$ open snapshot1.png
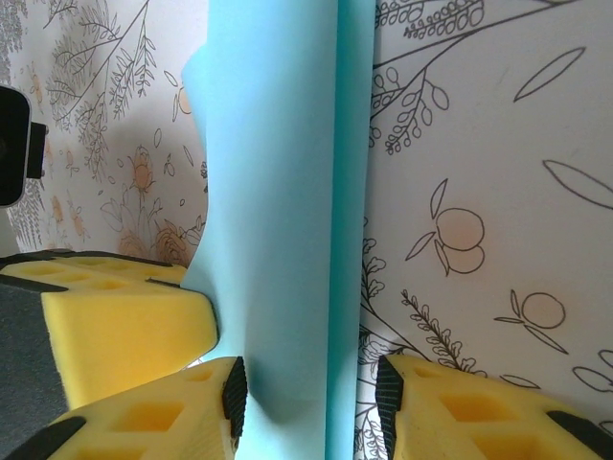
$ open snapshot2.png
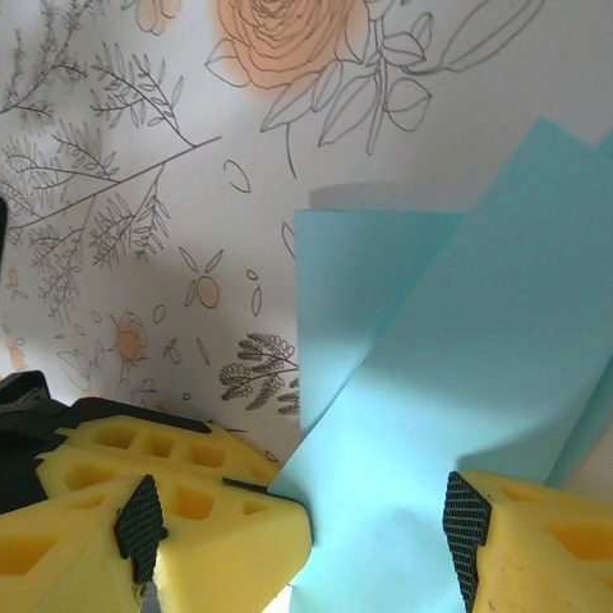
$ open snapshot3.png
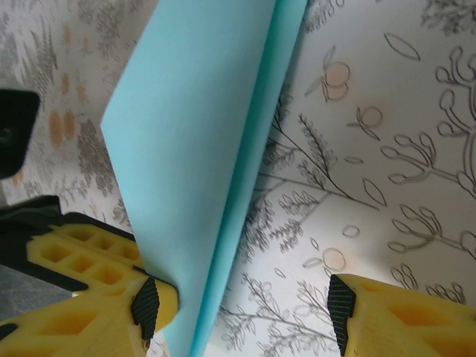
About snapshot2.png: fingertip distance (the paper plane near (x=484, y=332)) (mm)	45
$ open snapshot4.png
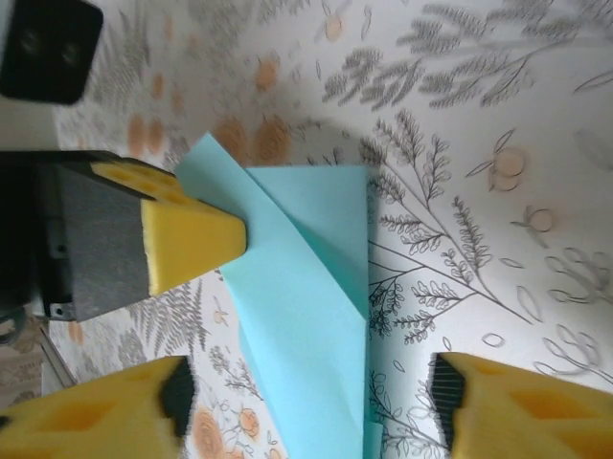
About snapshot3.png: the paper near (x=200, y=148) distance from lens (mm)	110
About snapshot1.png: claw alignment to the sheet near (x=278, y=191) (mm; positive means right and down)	(-8, -44)
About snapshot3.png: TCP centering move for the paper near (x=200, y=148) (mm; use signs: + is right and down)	(-16, -36)
